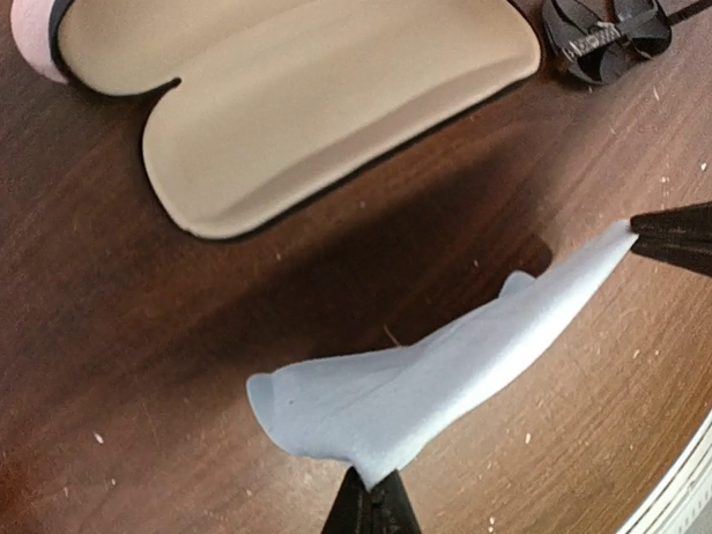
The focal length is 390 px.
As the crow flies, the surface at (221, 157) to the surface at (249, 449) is 0.109 metres.
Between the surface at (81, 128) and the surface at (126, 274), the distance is 0.060 metres.
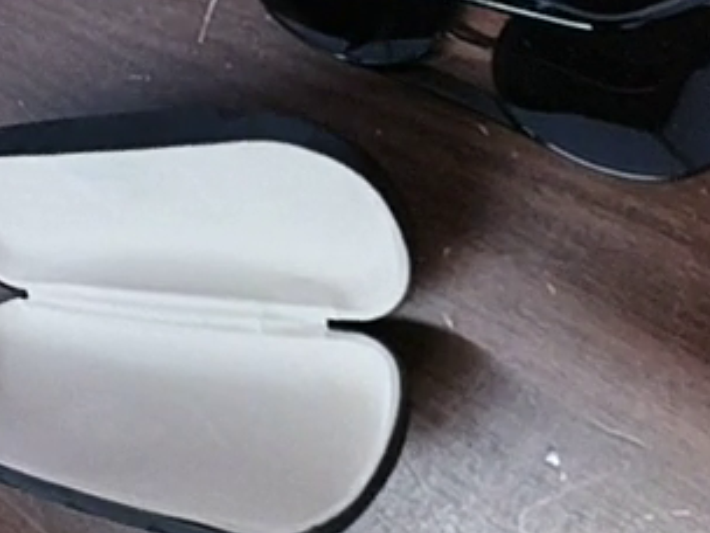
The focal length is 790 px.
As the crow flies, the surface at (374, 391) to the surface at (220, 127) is 0.067 metres.
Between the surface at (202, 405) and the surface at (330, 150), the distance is 0.078 metres.
